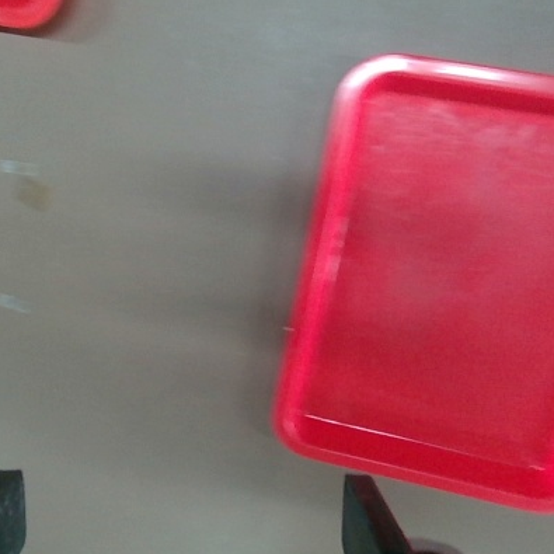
To aim the arm at the red tray at pixel x=484, y=285, jog it 22.1 centimetres to the right and 3.1 centimetres up.
Measured along the approach axis, the fingertips are short of the red tray at pixel x=484, y=285 by 27.2 centimetres.
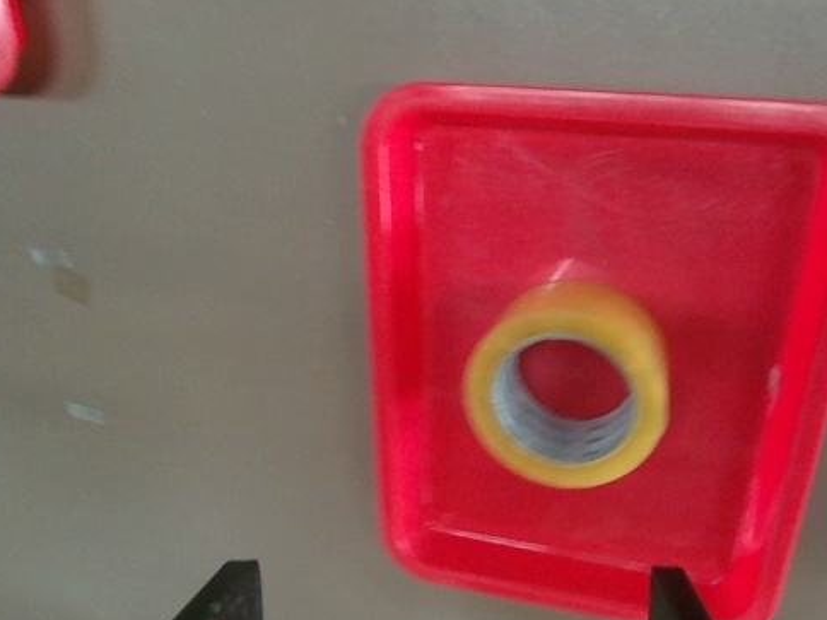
To aim the arm at the red tray at pixel x=727, y=210, jog it 13.2 centimetres to the right and 10.7 centimetres up.
Measured along the approach axis, the fingertips are short of the red tray at pixel x=727, y=210 by 20.3 centimetres.
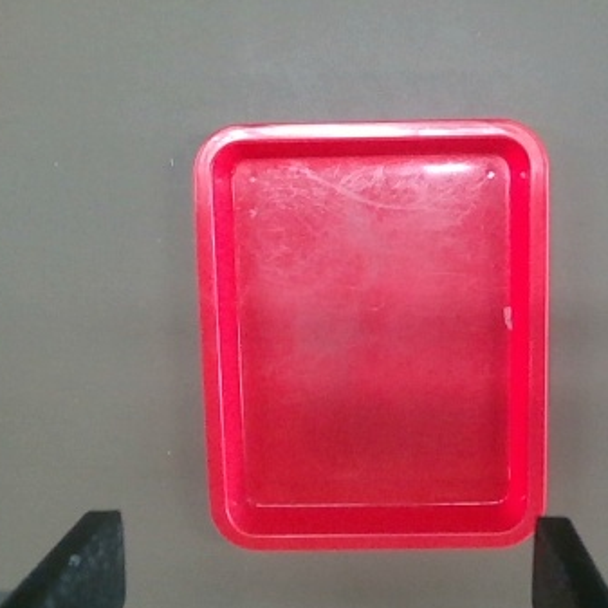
To aim the arm at the red tray at pixel x=370, y=255, jog it 0.6 centimetres to the right and 3.1 centimetres up.
Measured along the approach axis, the fingertips are short of the red tray at pixel x=370, y=255 by 39.9 centimetres.
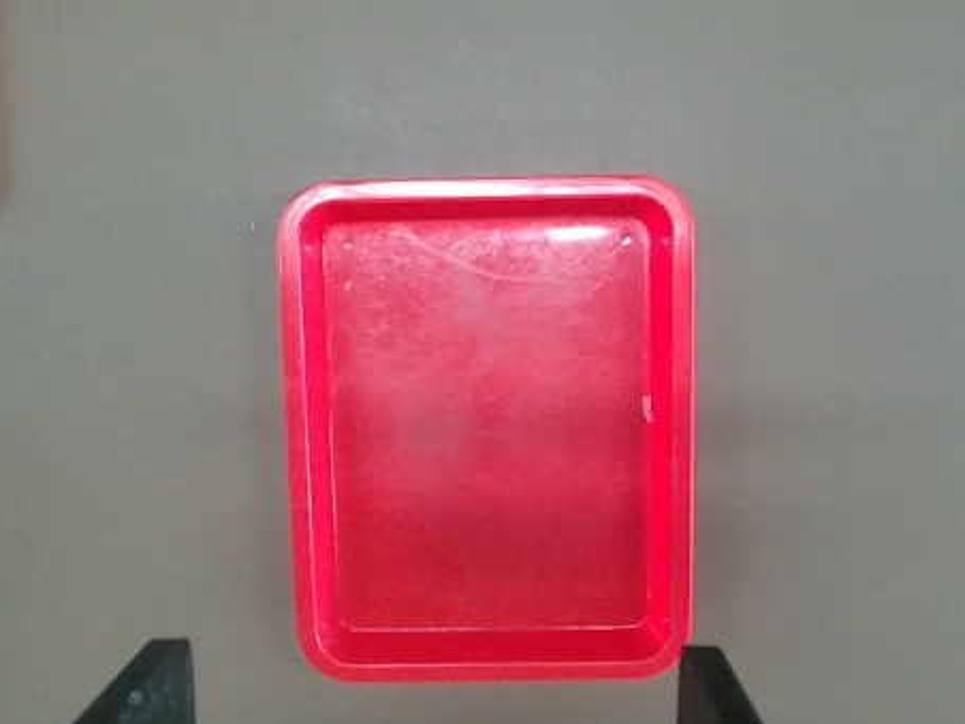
To aim the arm at the red tray at pixel x=489, y=332, jog it 0.9 centimetres to the right and 3.4 centimetres up.
Measured along the approach axis, the fingertips are short of the red tray at pixel x=489, y=332 by 40.2 centimetres.
